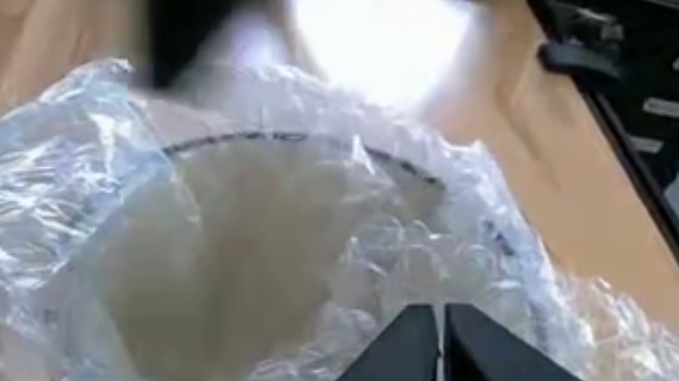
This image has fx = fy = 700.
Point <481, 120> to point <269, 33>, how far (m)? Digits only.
0.131

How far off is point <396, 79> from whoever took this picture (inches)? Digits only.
16.0

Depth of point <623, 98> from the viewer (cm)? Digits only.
62.6

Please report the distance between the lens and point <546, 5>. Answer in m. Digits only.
0.554

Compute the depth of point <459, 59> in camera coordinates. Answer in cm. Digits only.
44.7

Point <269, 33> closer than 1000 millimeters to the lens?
yes

